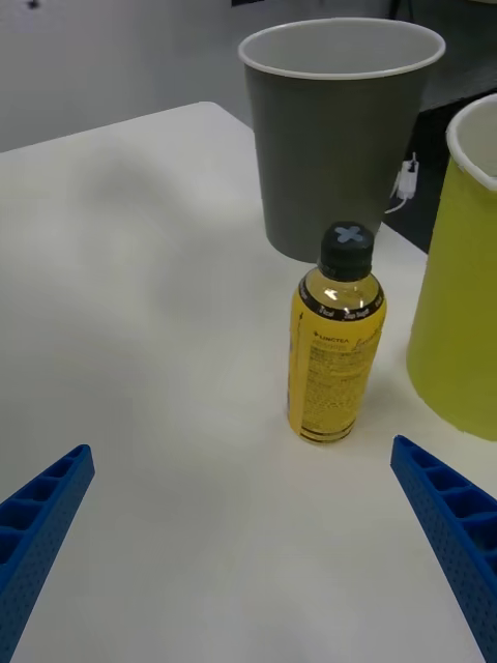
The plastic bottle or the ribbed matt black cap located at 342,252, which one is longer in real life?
plastic bottle

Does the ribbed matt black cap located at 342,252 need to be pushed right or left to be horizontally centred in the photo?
left

